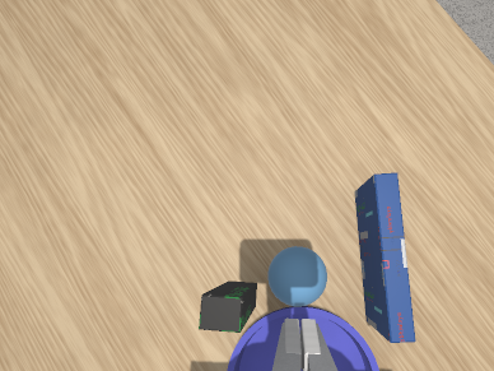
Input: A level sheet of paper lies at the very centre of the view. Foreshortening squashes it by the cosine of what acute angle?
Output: 14°.
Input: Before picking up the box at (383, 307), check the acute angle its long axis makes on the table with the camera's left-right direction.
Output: 87°.
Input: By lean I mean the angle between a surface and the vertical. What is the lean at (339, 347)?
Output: 90°.
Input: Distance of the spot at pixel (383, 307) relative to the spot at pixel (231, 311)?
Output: 9.4 cm.
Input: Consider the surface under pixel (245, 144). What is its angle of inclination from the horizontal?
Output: 0°.
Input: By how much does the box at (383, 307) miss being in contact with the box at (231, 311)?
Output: 8.3 cm.
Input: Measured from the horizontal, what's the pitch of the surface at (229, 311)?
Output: 0°.
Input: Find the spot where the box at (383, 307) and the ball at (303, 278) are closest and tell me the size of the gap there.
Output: 3.0 cm.
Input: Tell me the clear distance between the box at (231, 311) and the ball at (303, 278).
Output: 1.1 cm.
